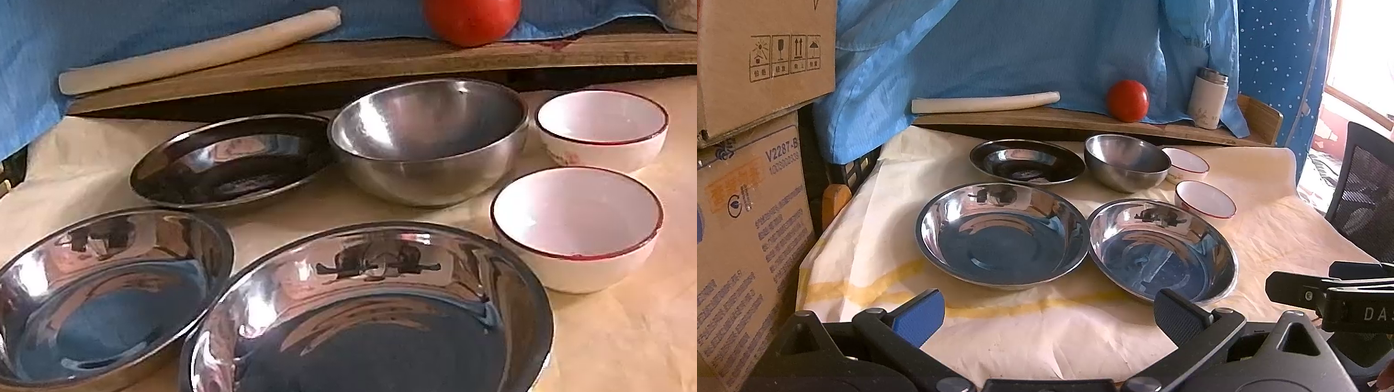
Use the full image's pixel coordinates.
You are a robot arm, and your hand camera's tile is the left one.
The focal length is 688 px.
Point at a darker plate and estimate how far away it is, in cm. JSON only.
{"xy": [235, 159], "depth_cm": 51.7}
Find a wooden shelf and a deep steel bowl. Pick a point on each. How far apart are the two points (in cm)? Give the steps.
Wooden shelf: at (525, 52), depth ≈ 46.5 cm
Deep steel bowl: at (429, 140), depth ≈ 45.4 cm
Difference in the image plane ≈ 9.2 cm
Depth difference = 46.5 - 45.4 = 1.1 cm
Total distance = √(difference in the image plane² + depth difference²) = √(9.2² + 1.1²) = 9.3 cm
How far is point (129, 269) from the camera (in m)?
0.39
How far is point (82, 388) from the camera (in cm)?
29.3
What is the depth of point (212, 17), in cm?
52.5
